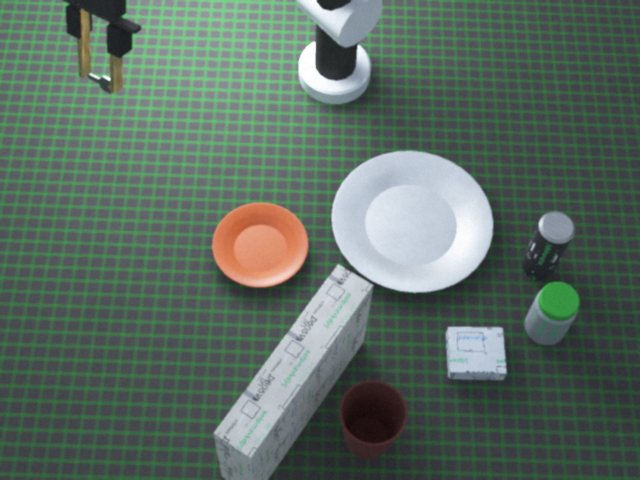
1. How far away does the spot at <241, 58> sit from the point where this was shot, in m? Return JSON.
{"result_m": 1.81}
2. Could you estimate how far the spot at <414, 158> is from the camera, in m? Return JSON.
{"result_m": 1.71}
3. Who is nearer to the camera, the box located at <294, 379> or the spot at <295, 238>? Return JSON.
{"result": "box located at <294, 379>"}
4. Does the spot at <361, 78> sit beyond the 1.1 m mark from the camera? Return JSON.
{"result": true}
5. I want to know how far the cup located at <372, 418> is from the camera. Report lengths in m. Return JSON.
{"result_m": 1.51}
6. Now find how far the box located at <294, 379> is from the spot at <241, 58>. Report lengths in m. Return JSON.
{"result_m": 0.70}
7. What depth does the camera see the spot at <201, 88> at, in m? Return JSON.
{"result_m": 1.78}
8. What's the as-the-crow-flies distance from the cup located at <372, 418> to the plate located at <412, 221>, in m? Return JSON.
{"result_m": 0.33}
